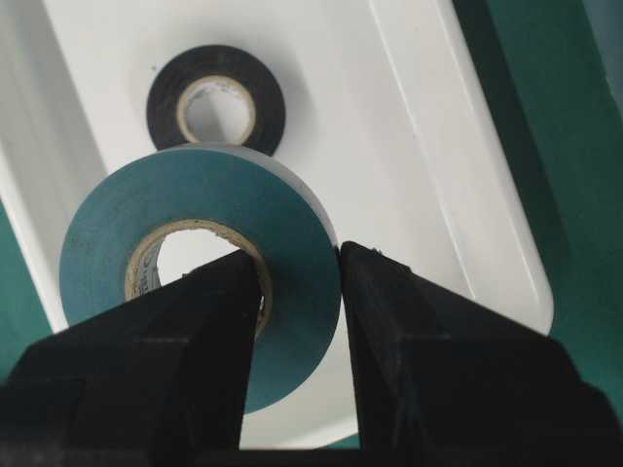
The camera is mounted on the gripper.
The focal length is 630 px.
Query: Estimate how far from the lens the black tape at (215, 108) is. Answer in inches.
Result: 12.7 in.
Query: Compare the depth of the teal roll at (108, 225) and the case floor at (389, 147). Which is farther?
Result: The case floor.
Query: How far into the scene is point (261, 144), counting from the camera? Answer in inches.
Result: 12.2 in.
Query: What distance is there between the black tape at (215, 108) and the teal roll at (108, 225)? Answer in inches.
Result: 7.5 in.
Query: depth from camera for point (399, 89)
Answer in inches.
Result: 13.1 in.
